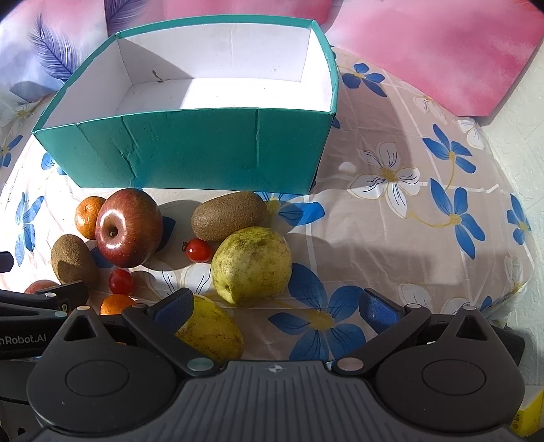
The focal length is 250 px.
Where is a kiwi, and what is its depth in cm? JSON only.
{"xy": [220, 217], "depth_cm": 19.8}
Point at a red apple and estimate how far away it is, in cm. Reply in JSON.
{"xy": [129, 221], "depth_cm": 17.7}
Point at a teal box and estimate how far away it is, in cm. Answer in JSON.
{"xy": [212, 102], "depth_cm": 29.9}
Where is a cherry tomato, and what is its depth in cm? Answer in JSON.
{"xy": [119, 281], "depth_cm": 19.0}
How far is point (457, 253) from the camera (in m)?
0.24
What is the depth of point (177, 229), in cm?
23.3
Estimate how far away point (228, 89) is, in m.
0.31
